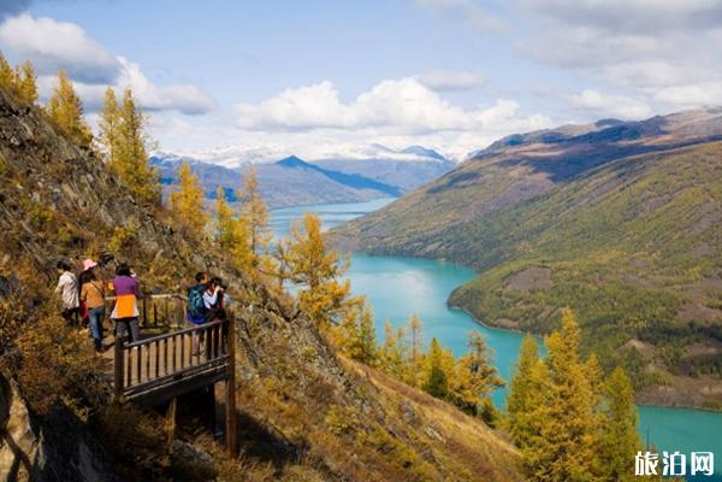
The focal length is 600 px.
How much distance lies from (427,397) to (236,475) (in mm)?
36946

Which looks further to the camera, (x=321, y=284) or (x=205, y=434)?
(x=321, y=284)

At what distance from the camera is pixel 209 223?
54.1 m

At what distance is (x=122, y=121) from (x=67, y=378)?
48.3m

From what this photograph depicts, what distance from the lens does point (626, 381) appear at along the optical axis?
54094 millimetres

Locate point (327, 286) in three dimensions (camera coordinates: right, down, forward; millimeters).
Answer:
(-2632, 3590, 47625)

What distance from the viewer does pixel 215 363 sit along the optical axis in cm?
1456

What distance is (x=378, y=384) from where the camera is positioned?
38375mm

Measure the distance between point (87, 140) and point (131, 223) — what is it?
912 cm

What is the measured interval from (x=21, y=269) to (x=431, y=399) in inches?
1538

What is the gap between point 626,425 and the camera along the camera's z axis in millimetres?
50688

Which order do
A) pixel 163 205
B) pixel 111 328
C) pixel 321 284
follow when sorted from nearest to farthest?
pixel 111 328 < pixel 163 205 < pixel 321 284

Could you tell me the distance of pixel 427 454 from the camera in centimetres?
2962

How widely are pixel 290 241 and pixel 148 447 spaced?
3734 centimetres

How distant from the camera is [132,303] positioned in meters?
15.2

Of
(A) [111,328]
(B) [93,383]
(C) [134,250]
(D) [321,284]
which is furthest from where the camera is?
(D) [321,284]

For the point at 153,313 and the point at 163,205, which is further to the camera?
the point at 163,205

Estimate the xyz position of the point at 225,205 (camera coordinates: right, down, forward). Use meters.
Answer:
(-12.03, -3.16, 53.22)

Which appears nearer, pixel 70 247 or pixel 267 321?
pixel 70 247

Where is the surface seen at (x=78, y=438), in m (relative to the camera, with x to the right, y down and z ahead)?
(-4.55, 3.17, 9.65)

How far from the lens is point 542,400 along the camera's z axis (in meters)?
51.8

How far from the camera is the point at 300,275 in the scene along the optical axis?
159 ft

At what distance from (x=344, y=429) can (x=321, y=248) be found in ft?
79.2
